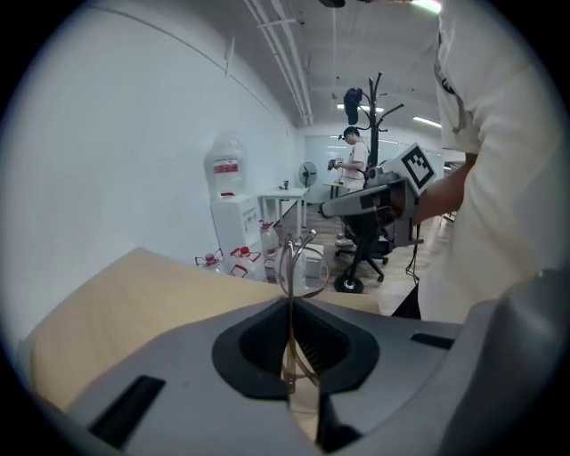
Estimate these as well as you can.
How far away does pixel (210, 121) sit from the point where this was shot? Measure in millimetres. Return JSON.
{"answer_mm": 840}
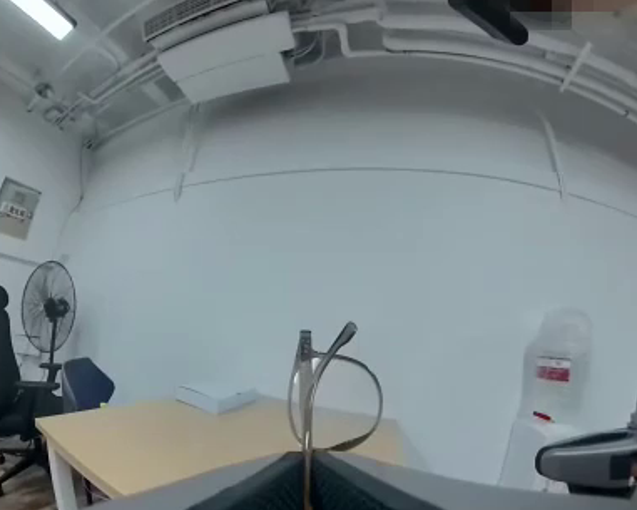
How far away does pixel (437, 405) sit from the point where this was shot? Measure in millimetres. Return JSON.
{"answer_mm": 1009}
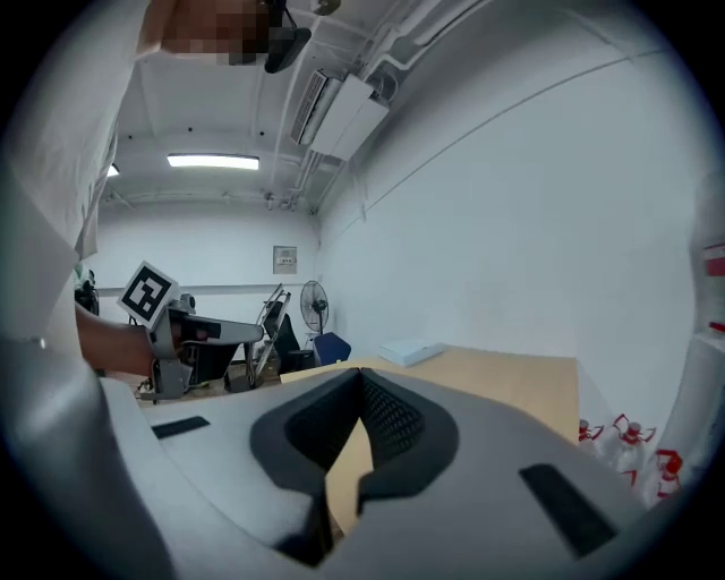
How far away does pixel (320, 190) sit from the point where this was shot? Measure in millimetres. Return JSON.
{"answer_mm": 2960}
